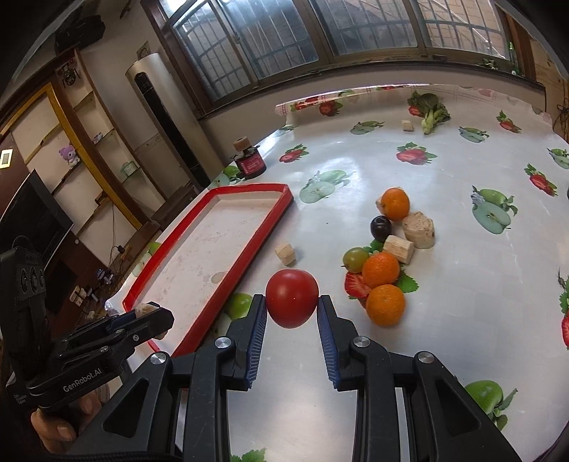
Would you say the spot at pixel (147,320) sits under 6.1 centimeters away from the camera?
No.
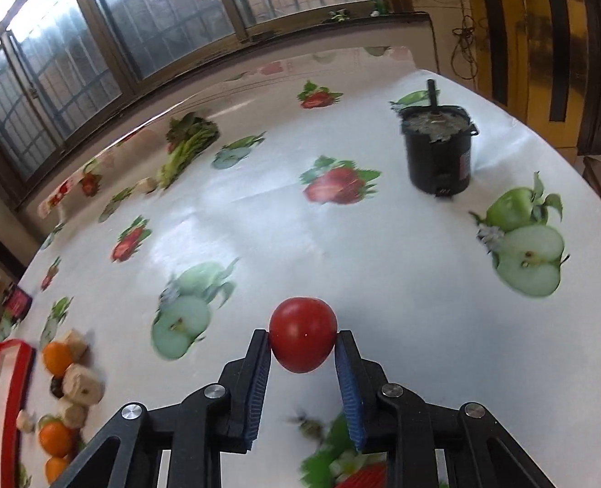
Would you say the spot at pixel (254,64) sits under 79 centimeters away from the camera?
No.
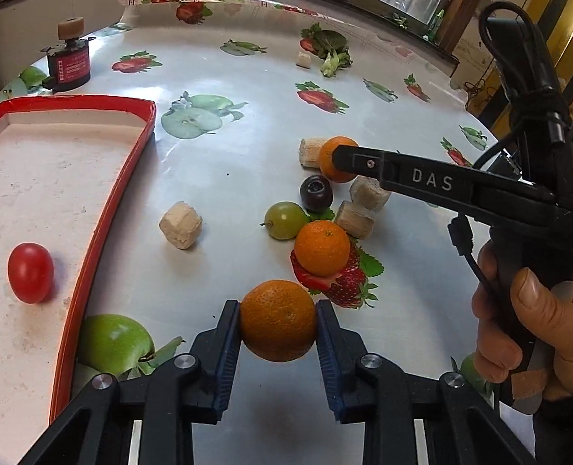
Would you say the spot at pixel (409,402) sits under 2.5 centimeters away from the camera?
No.
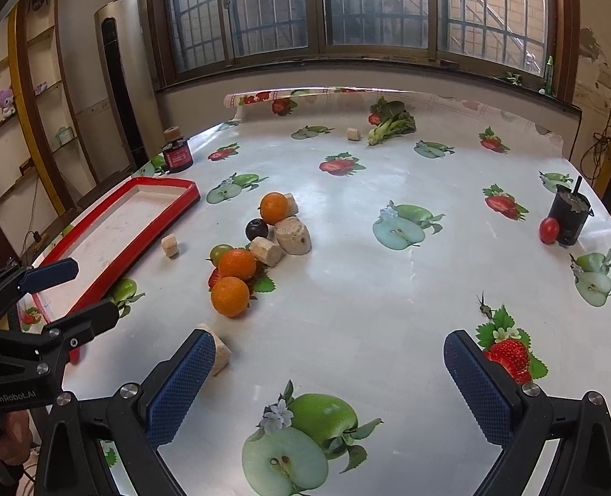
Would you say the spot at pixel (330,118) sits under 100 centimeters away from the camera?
Yes.
